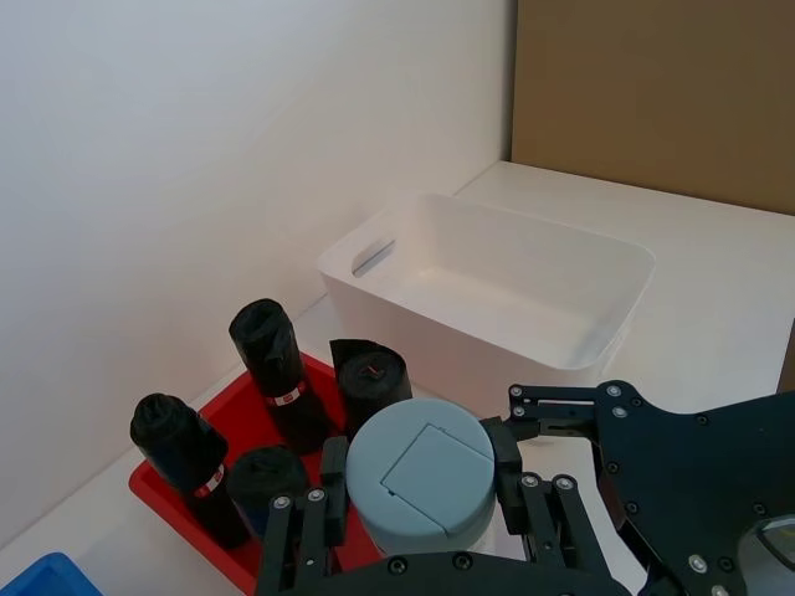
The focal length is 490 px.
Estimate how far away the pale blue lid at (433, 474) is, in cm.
16.2
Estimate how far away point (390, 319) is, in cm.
46.7
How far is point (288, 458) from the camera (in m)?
0.271
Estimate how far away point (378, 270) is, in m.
0.609
